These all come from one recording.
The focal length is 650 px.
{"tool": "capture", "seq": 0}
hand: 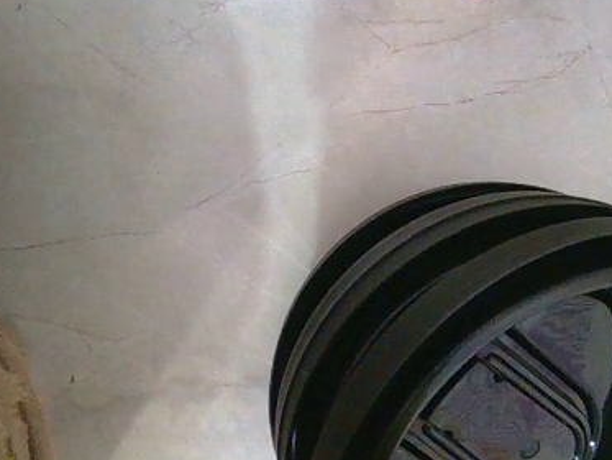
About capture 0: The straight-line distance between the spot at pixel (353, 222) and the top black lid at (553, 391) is 6 cm.
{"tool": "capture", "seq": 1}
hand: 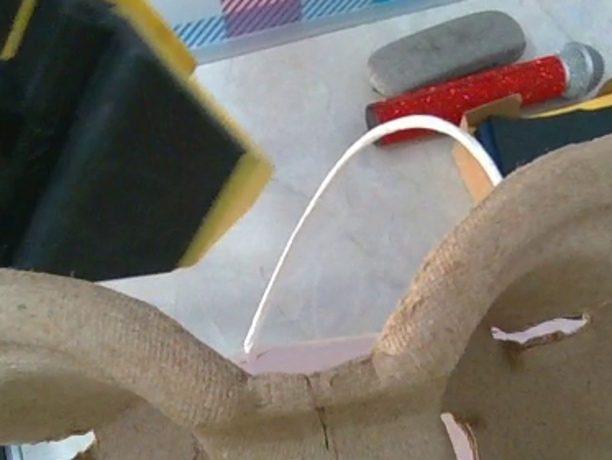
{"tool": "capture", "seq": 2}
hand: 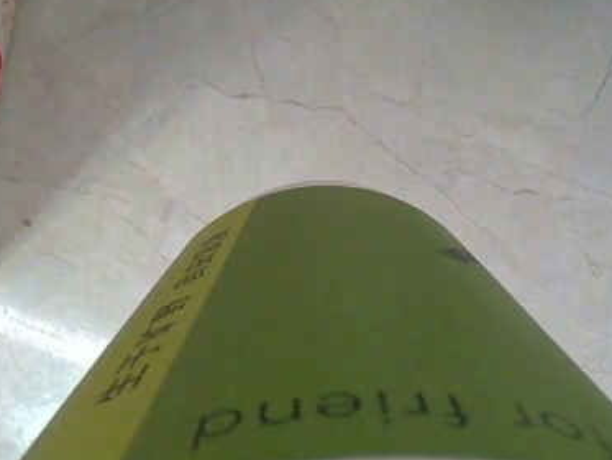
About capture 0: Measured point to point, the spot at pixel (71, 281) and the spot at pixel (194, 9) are 7 cm apart.
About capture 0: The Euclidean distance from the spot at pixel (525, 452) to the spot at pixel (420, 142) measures 7 cm.
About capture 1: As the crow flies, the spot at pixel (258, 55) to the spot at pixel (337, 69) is 8 cm.
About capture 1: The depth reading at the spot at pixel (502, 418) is 11 cm.
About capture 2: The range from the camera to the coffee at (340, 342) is 7 cm.
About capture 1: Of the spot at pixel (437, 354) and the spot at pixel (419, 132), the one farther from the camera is the spot at pixel (419, 132).
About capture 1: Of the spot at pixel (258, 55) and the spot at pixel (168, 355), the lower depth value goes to the spot at pixel (168, 355).
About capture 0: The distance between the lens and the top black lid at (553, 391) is 11 cm.
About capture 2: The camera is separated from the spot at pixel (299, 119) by 31 cm.
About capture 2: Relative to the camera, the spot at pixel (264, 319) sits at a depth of 8 cm.
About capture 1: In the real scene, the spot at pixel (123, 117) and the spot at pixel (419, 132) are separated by 50 cm, point to point.
